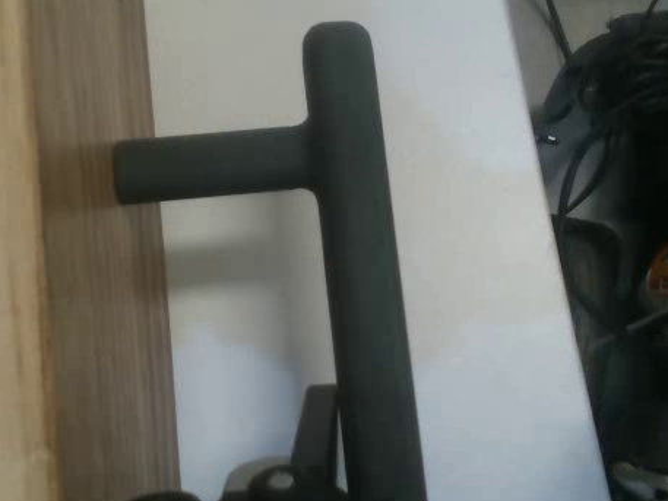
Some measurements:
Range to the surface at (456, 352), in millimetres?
249 mm
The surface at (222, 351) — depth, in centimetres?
25 cm
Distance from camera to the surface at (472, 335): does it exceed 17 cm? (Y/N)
Y
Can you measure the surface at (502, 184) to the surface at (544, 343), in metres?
0.05 m
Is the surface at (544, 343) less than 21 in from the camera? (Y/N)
Y
